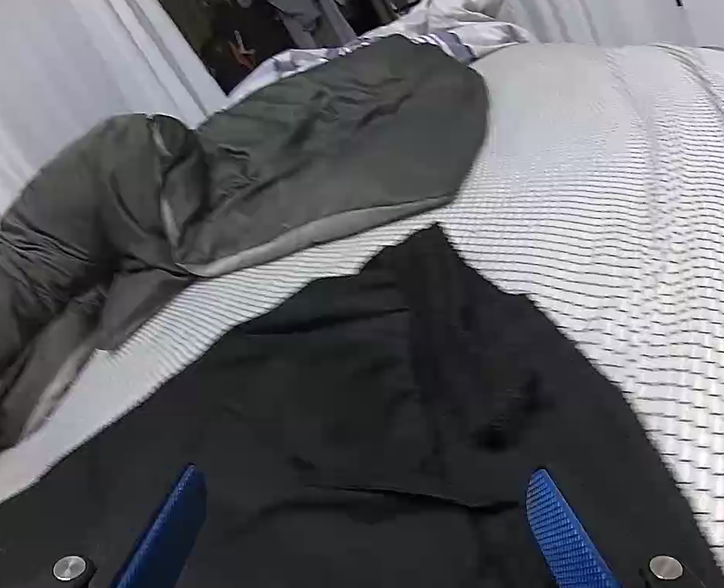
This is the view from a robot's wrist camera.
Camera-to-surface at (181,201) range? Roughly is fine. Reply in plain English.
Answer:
Close to 77 centimetres.
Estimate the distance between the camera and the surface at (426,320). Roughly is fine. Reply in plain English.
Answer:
Approximately 31 centimetres.
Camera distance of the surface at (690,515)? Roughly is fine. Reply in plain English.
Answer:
Looks like 14 centimetres.
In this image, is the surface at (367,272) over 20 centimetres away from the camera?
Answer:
Yes.
